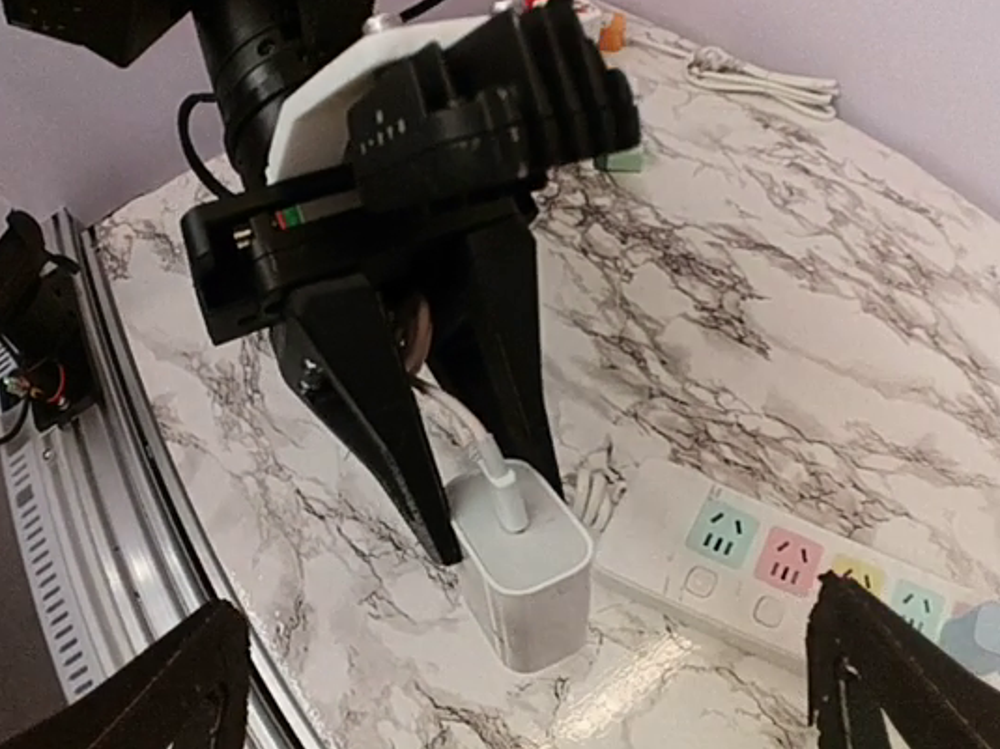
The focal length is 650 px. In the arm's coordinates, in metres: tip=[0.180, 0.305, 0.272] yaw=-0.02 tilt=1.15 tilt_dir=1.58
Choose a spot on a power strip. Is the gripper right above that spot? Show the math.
Power strip: pixel (722, 561)
Spot straight below the gripper: (551, 729)
Gap right in the picture ≈ 0.095 m
Gap up in the picture ≈ 0.083 m
Picture right, in the arm's axes = (cos(yaw), sin(yaw)) = (cos(-0.02), sin(-0.02)) = (1.000, -0.020)
Picture up, in the arm's axes = (-sin(yaw), cos(yaw)) = (0.020, 1.000)
Move = gap right × picture right + gap up × picture up = 0.095 × (1.000, -0.020) + 0.083 × (0.020, 1.000) = (0.097, 0.081) m
Goal = tip + move = (0.180, 0.305) + (0.097, 0.081) = (0.277, 0.386) m
Length of the move = √(0.097² + 0.081²) = 0.126 m
Lined up (within 0.02 m)? 0.126 ≥ 0.02, so no
